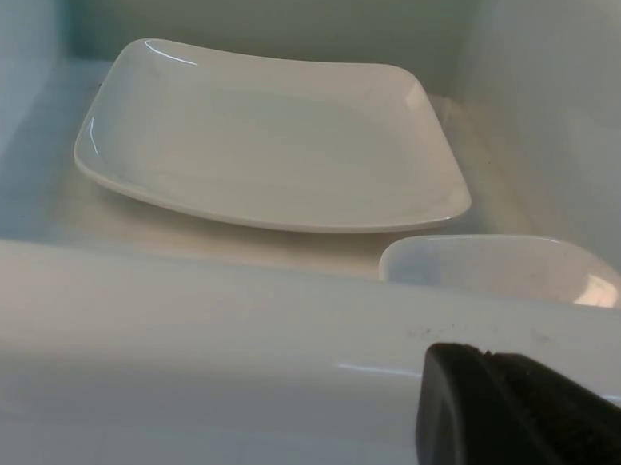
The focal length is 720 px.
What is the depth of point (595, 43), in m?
0.39
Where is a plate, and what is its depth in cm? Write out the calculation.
Position in the image: (251, 141)
Edges: (85, 119), (455, 161)
Size in the image = sqrt((455 - 85)**2 + (161 - 119)**2) = 372 px
Real size ~ 22.9 cm
Distance = focal length * real size / size in the image = 720 * 22.9 / 372 = 44.3 cm
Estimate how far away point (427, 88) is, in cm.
57.6
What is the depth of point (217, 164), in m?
0.44
